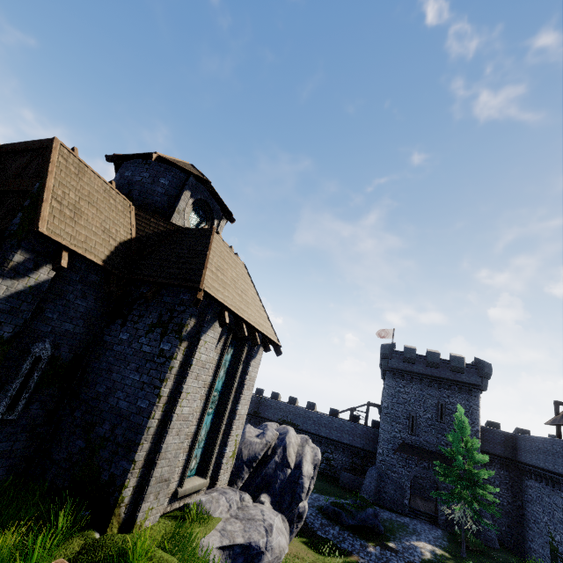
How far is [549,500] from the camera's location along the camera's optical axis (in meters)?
24.4

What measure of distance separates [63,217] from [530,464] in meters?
40.2

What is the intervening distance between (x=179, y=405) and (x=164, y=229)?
6.75 m

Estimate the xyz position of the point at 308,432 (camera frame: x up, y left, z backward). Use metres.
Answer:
(-20.21, -3.60, -37.72)

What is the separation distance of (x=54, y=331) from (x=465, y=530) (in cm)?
3826

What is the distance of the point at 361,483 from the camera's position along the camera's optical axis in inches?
1267

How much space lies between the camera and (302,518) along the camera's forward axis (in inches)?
489

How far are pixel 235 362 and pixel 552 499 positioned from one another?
3198 centimetres

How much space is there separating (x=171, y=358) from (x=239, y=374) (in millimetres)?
4152

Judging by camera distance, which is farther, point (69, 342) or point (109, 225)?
point (109, 225)

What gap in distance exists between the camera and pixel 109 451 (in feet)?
22.8

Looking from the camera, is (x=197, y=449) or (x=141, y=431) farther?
(x=197, y=449)

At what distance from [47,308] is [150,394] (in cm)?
351

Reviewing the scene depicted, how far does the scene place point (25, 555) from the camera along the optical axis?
4891mm

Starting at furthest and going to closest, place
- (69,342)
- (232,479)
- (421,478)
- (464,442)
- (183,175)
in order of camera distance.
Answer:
(421,478) > (464,442) > (183,175) > (232,479) > (69,342)

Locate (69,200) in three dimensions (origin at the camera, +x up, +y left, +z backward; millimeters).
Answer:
(2273, 5934, -7863)

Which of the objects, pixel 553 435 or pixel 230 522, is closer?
pixel 230 522

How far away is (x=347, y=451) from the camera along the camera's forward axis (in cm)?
3591

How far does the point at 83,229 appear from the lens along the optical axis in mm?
7910

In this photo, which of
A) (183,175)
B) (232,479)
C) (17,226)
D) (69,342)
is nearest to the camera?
(17,226)

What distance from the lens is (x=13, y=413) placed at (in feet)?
22.4

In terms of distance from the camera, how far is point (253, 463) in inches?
468

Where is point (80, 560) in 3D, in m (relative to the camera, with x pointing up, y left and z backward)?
(-5.19, 3.74, -5.23)
